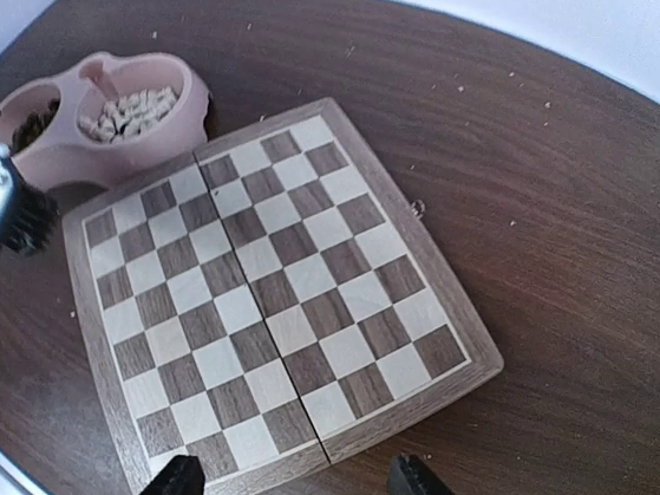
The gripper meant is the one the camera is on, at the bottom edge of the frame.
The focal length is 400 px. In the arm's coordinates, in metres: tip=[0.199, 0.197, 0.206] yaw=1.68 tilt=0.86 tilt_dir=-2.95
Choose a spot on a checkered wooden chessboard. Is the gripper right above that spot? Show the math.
Checkered wooden chessboard: at (275, 319)
Where the gripper would land: (320, 456)
Error right in the picture ≈ -0.029 m
Error up in the picture ≈ 0.098 m
Picture right, in the arm's axes = (cos(yaw), sin(yaw)) = (cos(1.68), sin(1.68)) = (-0.109, 0.994)
Picture up, in the arm's axes = (-sin(yaw), cos(yaw)) = (-0.994, -0.109)
Move = error right · picture right + error up · picture up = -0.029 · (-0.109, 0.994) + 0.098 · (-0.994, -0.109) = (-0.094, -0.040) m
Goal = tip + move = (0.199, 0.197) + (-0.094, -0.040) = (0.105, 0.157) m
Distance to move = √((-0.094)² + (-0.040)²) = 0.102 m
Lined up (within 0.02 m)? 0.102 ≥ 0.02, so no
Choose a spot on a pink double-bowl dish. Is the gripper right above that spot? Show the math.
Pink double-bowl dish: at (63, 157)
Where the gripper would land: (320, 456)
Error right in the picture ≈ -0.247 m
Error up in the picture ≈ 0.267 m
Picture right, in the arm's axes = (cos(yaw), sin(yaw)) = (cos(1.68), sin(1.68)) = (-0.109, 0.994)
Picture up, in the arm's axes = (-sin(yaw), cos(yaw)) = (-0.994, -0.109)
Move = error right · picture right + error up · picture up = -0.247 · (-0.109, 0.994) + 0.267 · (-0.994, -0.109) = (-0.238, -0.275) m
Goal = tip + move = (0.199, 0.197) + (-0.238, -0.275) = (-0.039, -0.078) m
Distance to move = √((-0.238)² + (-0.275)²) = 0.364 m
Lined up (within 0.02 m)? 0.364 ≥ 0.02, so no
